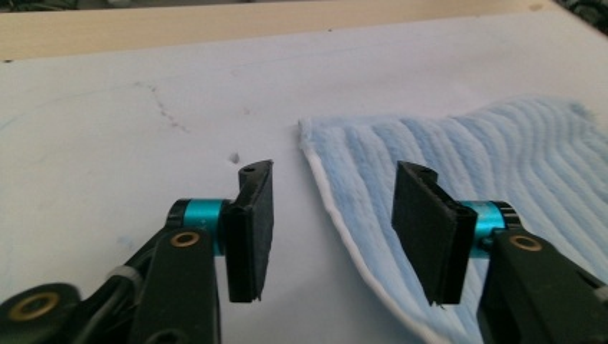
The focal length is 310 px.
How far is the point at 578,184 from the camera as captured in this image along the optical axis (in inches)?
8.24

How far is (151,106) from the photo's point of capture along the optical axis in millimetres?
159

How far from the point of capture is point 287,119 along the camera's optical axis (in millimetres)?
177

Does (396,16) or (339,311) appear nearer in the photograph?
(339,311)

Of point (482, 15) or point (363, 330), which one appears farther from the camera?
point (482, 15)

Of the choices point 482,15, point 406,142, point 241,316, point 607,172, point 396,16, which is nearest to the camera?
point 241,316

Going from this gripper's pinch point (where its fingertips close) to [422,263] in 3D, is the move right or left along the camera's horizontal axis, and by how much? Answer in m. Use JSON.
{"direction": "right", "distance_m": 0.023}

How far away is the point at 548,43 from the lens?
13.54 inches

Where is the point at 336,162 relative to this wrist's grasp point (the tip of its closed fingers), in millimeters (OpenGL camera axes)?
(8, 13, -54)

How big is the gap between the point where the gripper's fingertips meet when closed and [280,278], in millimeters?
42

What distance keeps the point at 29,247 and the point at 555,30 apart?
52.1cm

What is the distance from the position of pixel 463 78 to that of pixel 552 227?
0.13 metres

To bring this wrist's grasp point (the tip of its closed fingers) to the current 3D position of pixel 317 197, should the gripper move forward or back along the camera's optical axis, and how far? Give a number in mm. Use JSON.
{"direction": "forward", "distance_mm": 39}

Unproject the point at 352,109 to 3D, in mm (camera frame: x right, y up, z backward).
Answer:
(30, 39, -196)

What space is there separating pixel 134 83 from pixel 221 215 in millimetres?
129

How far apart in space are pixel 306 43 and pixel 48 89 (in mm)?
156

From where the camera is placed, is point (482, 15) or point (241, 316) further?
point (482, 15)

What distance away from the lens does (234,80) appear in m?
0.18

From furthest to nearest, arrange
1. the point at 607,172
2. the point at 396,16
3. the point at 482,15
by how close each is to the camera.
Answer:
1. the point at 482,15
2. the point at 396,16
3. the point at 607,172

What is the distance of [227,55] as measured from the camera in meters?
0.20

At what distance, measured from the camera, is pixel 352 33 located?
0.25m

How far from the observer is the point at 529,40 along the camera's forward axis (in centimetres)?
33.6

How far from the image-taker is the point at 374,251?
0.468 feet

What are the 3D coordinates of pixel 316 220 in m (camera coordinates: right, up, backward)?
(0.006, -0.022, -0.145)

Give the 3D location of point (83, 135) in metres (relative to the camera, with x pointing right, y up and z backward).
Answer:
(-0.100, 0.017, -0.140)

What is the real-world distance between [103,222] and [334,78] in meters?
0.16

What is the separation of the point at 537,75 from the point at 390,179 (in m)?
0.23
